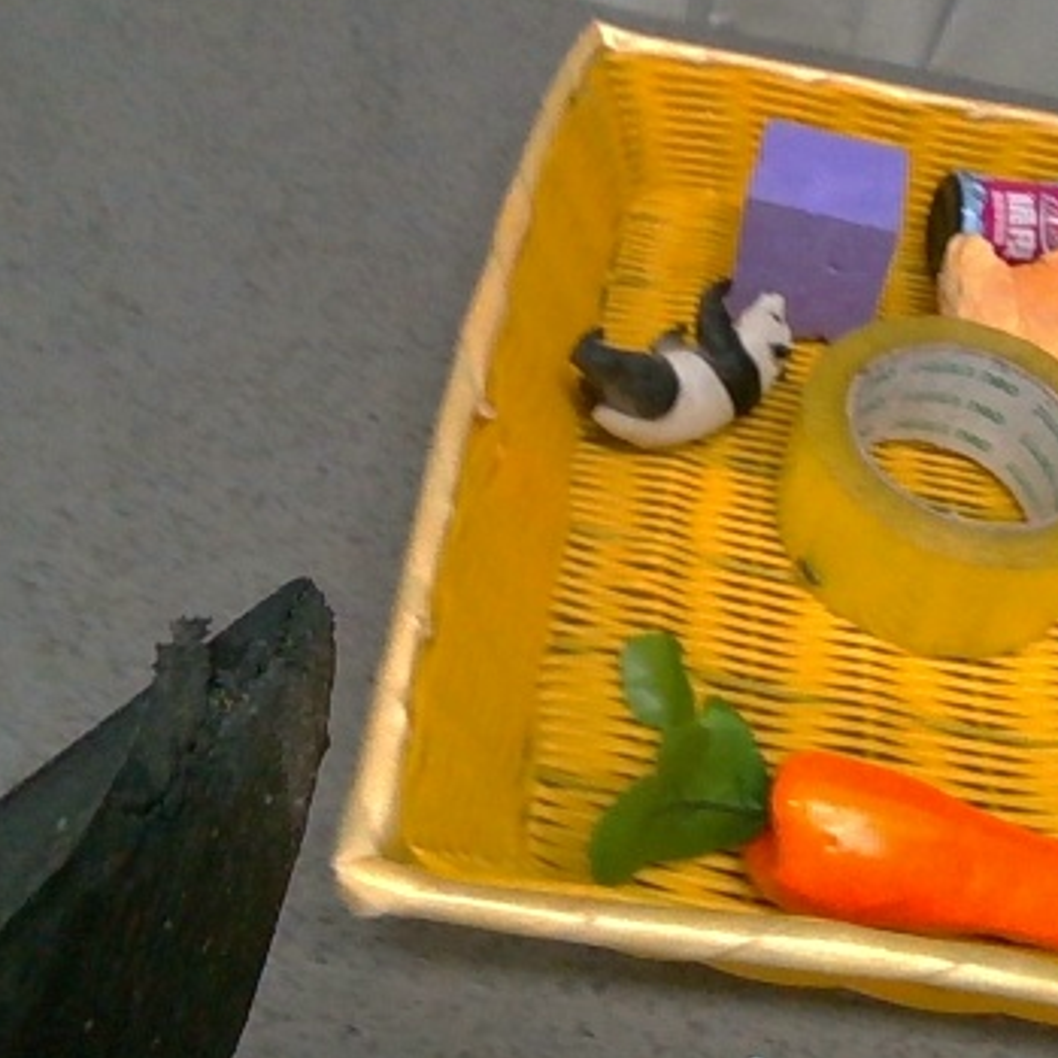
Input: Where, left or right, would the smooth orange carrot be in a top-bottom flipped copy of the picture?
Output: right
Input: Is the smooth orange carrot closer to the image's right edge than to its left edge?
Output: yes
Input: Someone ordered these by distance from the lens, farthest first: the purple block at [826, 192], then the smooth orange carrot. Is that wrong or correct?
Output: correct
